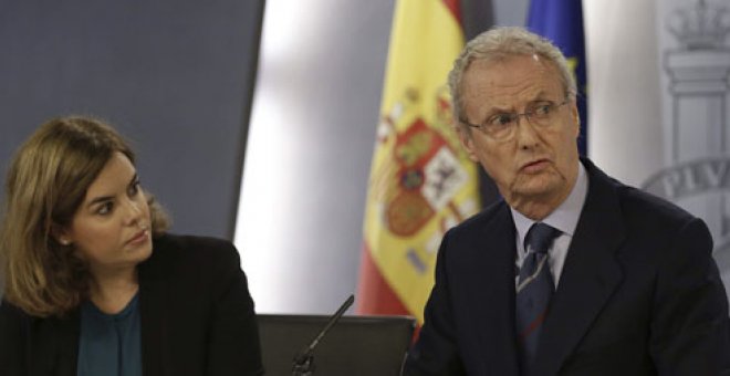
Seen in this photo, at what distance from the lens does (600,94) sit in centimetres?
894

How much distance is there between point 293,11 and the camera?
9.99m

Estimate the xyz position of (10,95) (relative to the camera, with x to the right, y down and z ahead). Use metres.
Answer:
(-1.54, -0.40, 10.34)

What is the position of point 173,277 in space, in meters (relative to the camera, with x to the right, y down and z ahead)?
(-0.43, 0.20, 5.37)

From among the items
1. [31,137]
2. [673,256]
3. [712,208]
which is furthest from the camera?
[712,208]

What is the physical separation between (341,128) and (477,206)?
4.44 feet

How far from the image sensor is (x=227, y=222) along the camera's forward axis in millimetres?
10000

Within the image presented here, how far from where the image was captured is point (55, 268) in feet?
17.0

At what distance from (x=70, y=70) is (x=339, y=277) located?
1.53 meters

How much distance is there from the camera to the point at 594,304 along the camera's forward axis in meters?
4.02

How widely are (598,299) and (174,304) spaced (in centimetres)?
151

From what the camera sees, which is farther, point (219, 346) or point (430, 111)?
point (430, 111)

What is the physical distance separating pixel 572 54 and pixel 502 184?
4.28 metres

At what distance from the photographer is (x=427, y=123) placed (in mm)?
8672

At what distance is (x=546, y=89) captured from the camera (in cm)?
422

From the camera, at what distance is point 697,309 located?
152 inches

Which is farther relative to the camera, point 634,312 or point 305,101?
point 305,101

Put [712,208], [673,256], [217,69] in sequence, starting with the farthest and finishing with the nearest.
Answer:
[217,69]
[712,208]
[673,256]

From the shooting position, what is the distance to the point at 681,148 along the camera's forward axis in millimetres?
8695

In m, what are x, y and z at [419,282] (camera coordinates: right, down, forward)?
(0.20, 0.35, 8.70)

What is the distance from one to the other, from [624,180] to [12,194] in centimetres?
418

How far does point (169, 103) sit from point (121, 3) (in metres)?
0.49

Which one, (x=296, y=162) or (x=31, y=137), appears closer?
(x=31, y=137)
